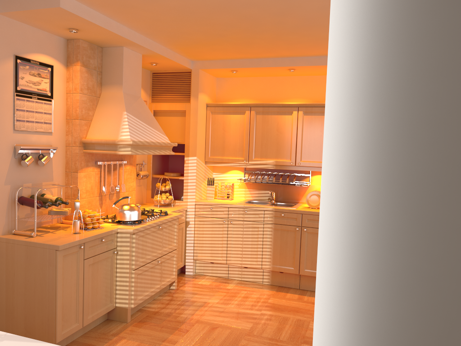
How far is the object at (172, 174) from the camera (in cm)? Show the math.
Edge pixels: (164, 174), (181, 174)
Real size ≈ 22.6 cm
Size in pixels = 181 − 164 = 17 px
Focal length ≈ 400 px
Depth = focal length × real size / size in pixels = 400 × 22.6 / 17 = 531.8 cm
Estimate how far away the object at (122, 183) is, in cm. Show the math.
Edge pixels: (123, 162), (123, 192)
Real size ≈ 33.0 cm
Size in pixels = 192 − 162 = 30 px
Depth = focal length × real size / size in pixels = 400 × 33.0 / 30 = 440.0 cm
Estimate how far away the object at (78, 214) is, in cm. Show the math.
Edge pixels: (78, 199), (77, 233)
Real size ≈ 28.5 cm
Size in pixels = √((78 − 77)² + (233 − 199)²) = 34 px
Depth = focal length × real size / size in pixels = 400 × 28.5 / 34 = 335.3 cm
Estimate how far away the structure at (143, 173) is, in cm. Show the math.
Edge pixels: (143, 161), (143, 179)
Real size ≈ 22.6 cm
Size in pixels = 179 − 161 = 18 px
Depth = focal length × real size / size in pixels = 400 × 22.6 / 18 = 502.2 cm
